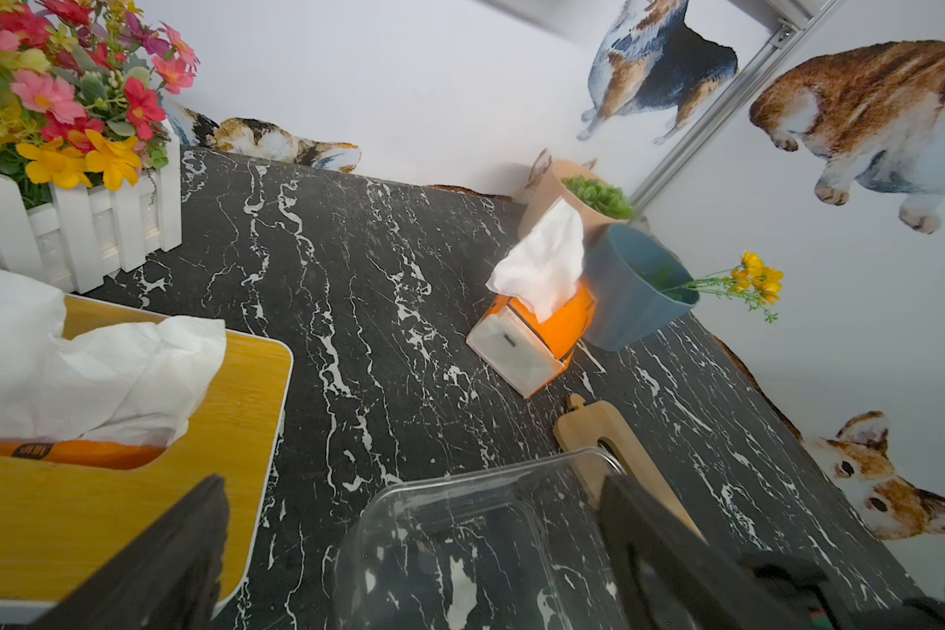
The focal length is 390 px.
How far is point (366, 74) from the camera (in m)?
0.51
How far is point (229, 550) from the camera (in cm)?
17.1
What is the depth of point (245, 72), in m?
0.47
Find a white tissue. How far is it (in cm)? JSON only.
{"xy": [537, 274], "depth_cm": 43.8}
